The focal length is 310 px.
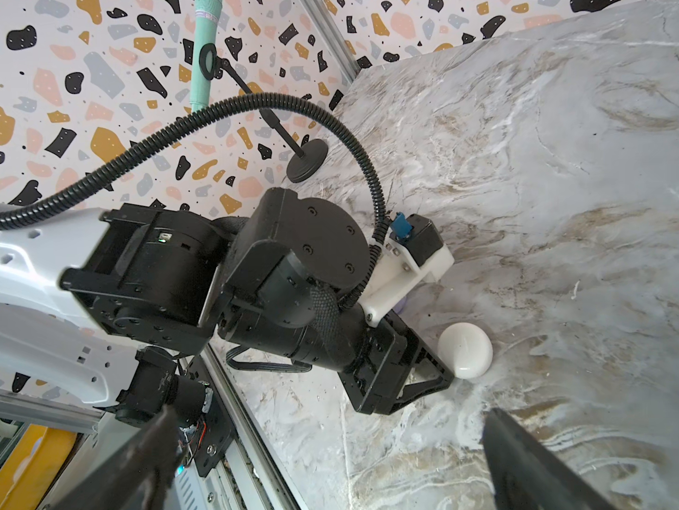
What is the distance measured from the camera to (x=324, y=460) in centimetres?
34.3

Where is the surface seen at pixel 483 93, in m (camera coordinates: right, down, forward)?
(0.226, -0.237, 0.493)

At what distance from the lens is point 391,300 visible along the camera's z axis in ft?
0.827

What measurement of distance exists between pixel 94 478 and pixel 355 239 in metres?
0.149

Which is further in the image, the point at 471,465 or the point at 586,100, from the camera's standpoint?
the point at 586,100

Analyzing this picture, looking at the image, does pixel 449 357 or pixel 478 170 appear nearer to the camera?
pixel 449 357

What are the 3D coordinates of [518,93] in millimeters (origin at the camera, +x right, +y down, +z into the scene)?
(256, -218, 450)

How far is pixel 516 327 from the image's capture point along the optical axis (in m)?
0.301

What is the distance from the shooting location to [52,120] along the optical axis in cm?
54.3

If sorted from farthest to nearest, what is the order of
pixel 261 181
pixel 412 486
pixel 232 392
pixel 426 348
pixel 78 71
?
pixel 261 181 > pixel 78 71 > pixel 232 392 > pixel 412 486 > pixel 426 348

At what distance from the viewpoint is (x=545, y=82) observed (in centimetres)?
43.1

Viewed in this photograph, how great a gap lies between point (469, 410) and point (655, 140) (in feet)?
1.008

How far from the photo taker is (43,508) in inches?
24.74

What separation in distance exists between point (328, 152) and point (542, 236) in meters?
0.477

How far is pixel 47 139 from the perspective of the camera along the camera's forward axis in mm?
545

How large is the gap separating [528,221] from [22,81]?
0.803 m

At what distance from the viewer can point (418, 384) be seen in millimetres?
286

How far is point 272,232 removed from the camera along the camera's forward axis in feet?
0.523

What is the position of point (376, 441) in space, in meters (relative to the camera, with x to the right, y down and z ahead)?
(0.037, 0.177, 0.322)

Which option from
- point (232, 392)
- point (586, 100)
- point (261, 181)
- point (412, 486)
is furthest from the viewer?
point (261, 181)

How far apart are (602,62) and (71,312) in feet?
1.944

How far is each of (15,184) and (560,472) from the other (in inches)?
31.26

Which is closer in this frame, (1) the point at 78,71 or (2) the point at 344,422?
(2) the point at 344,422
